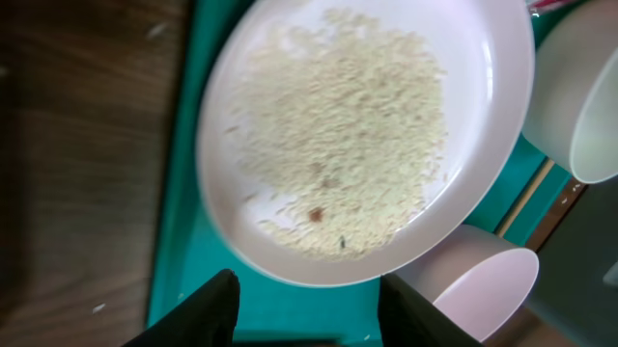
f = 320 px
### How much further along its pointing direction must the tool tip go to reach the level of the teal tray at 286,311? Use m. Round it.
About 0.09 m, forward only.

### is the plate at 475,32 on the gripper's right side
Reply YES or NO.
YES

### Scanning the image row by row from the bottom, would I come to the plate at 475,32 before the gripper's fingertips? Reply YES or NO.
NO.

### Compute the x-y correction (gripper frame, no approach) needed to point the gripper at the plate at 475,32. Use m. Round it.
In the gripper's frame, pointing the fingers straight at the plate at 475,32 calls for a shift of 0.09 m right and 0.07 m up.

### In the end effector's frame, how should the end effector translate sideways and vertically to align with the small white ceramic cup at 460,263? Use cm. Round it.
The alignment correction needed for the small white ceramic cup at 460,263 in the tool frame is 10 cm right and 7 cm down.

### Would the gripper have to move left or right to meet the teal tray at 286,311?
Looks like left.

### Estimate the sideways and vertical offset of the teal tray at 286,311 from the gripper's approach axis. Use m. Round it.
Aligning the claw with the teal tray at 286,311 in the tool frame takes 0.02 m left and 0.12 m down.

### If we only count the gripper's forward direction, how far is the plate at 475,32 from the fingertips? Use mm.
Roughly 112 mm ahead of the tips.

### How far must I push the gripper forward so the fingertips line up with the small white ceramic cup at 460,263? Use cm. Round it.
9 cm more.

